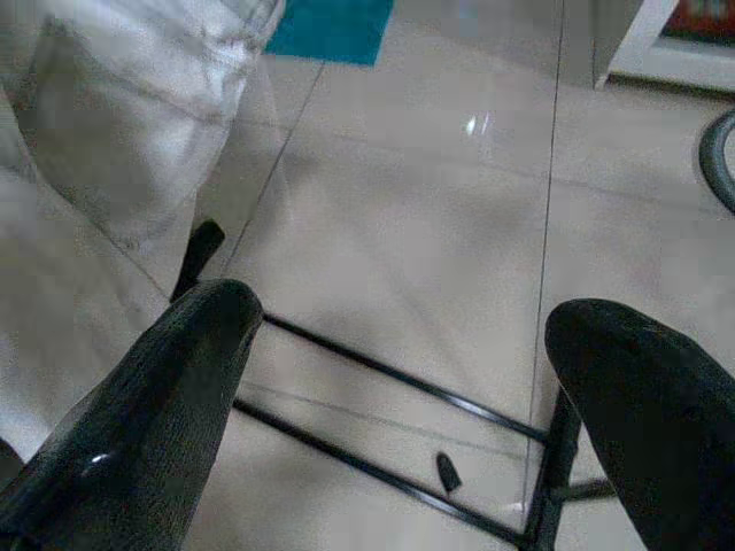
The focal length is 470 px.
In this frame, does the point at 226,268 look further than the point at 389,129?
No

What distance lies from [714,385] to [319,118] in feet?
3.30

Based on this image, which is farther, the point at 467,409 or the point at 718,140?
the point at 718,140

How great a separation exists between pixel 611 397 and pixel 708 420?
2.0 cm

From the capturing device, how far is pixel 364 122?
39.17 inches

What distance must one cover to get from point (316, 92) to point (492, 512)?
88.4 cm

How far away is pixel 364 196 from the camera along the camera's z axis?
906 millimetres

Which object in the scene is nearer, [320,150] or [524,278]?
[524,278]

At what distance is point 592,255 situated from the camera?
842 millimetres

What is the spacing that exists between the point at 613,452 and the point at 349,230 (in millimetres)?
802

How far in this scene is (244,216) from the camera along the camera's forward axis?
88.7 cm

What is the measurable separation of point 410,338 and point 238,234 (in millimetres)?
374

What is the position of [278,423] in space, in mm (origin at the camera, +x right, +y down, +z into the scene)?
(-137, 233, 707)

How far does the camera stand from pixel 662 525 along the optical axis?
2.79 inches

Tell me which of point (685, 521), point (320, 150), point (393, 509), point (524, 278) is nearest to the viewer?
point (685, 521)

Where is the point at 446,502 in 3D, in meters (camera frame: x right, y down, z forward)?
(0.111, 0.331, 0.659)

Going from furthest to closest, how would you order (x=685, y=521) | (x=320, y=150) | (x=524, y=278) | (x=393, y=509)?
(x=320, y=150) > (x=524, y=278) > (x=393, y=509) > (x=685, y=521)

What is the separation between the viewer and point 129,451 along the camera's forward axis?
0.190ft

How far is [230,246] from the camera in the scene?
0.86 metres

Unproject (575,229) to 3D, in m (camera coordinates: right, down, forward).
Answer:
(0.389, -0.077, 0.867)

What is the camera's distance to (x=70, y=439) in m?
0.06

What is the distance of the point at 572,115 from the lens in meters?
1.00

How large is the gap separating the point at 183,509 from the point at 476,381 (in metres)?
0.71
